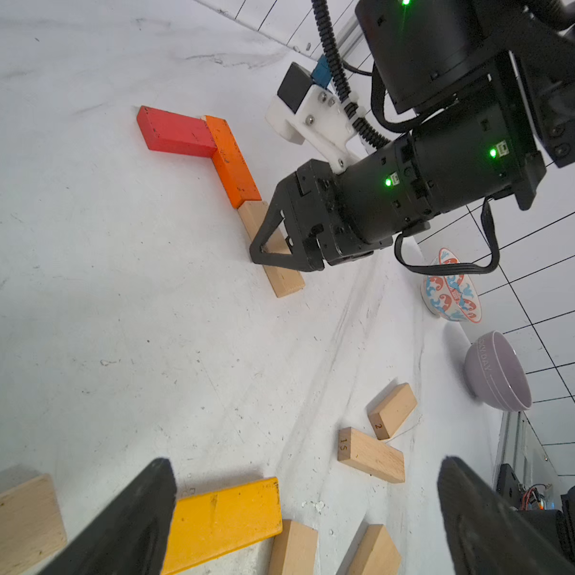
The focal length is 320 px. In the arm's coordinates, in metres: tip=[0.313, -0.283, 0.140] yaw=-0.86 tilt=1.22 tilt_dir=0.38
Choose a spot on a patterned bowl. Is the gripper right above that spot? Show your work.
Patterned bowl: pixel (450, 298)
Going straight down, the gripper lands at: (142, 501)
Gap right in the picture ≈ 0.357 m
Gap up in the picture ≈ 0.251 m
Picture right, in the arm's axes = (cos(yaw), sin(yaw)) = (cos(-0.86), sin(-0.86)) = (0.652, -0.758)
Picture up, in the arm's axes = (-sin(yaw), cos(yaw)) = (0.758, 0.652)
Move = gap right × picture right + gap up × picture up = 0.357 × (0.652, -0.758) + 0.251 × (0.758, 0.652) = (0.423, -0.107) m
Goal = tip + move = (0.313, -0.283) + (0.423, -0.107) = (0.736, -0.390) m
Length of the move = √(0.423² + (-0.107)²) = 0.436 m
Lined up (within 0.02 m)? 0.436 ≥ 0.02, so no
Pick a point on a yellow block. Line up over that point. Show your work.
Yellow block: pixel (220, 522)
Going straight down, the gripper lands at: (142, 501)
Gap right in the picture ≈ 0.040 m
Gap up in the picture ≈ -0.008 m
Picture right, in the arm's axes = (cos(yaw), sin(yaw)) = (cos(-0.86), sin(-0.86)) = (0.652, -0.758)
Picture up, in the arm's axes = (-sin(yaw), cos(yaw)) = (0.758, 0.652)
Move = gap right × picture right + gap up × picture up = 0.040 × (0.652, -0.758) + (-0.008) × (0.758, 0.652) = (0.020, -0.036) m
Goal = tip + move = (0.313, -0.283) + (0.020, -0.036) = (0.333, -0.319) m
Length of the move = √(0.020² + (-0.036)²) = 0.041 m
Lined up before moving (within 0.02 m)? 0.041 ≥ 0.02, so no
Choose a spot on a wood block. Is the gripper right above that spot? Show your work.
Wood block: pixel (364, 452)
Going straight down, the gripper lands at: (142, 501)
Gap right in the picture ≈ 0.172 m
Gap up in the picture ≈ 0.041 m
Picture right, in the arm's axes = (cos(yaw), sin(yaw)) = (cos(-0.86), sin(-0.86)) = (0.652, -0.758)
Picture up, in the arm's axes = (-sin(yaw), cos(yaw)) = (0.758, 0.652)
Move = gap right × picture right + gap up × picture up = 0.172 × (0.652, -0.758) + 0.041 × (0.758, 0.652) = (0.143, -0.104) m
Goal = tip + move = (0.313, -0.283) + (0.143, -0.104) = (0.456, -0.387) m
Length of the move = √(0.143² + (-0.104)²) = 0.177 m
Lined up (within 0.02 m)? 0.177 ≥ 0.02, so no
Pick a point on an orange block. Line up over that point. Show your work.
Orange block: pixel (230, 164)
Going straight down, the gripper lands at: (142, 501)
Gap right in the picture ≈ 0.005 m
Gap up in the picture ≈ 0.252 m
Picture right, in the arm's axes = (cos(yaw), sin(yaw)) = (cos(-0.86), sin(-0.86)) = (0.652, -0.758)
Picture up, in the arm's axes = (-sin(yaw), cos(yaw)) = (0.758, 0.652)
Move = gap right × picture right + gap up × picture up = 0.005 × (0.652, -0.758) + 0.252 × (0.758, 0.652) = (0.194, 0.161) m
Goal = tip + move = (0.313, -0.283) + (0.194, 0.161) = (0.507, -0.122) m
Length of the move = √(0.194² + 0.161²) = 0.252 m
Lined up before moving (within 0.02 m)? 0.252 ≥ 0.02, so no
